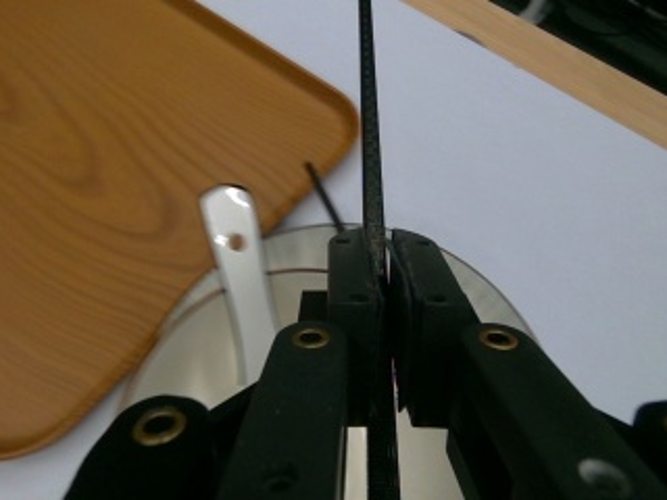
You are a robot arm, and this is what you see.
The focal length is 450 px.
Operator: Could you work out the distance between point [334, 451] and point [520, 261]? In mm, please. Just the number.
Robot: 237
Operator: Range to point [655, 365]? In mm, please. Just the number.
Robot: 240
Operator: Which one is less deep in the scene, point [503, 228] or point [334, 451]?
Robot: point [334, 451]
Operator: Is it the case that point [597, 126] is closer to the camera than point [520, 261]? Answer yes or no.
Robot: no
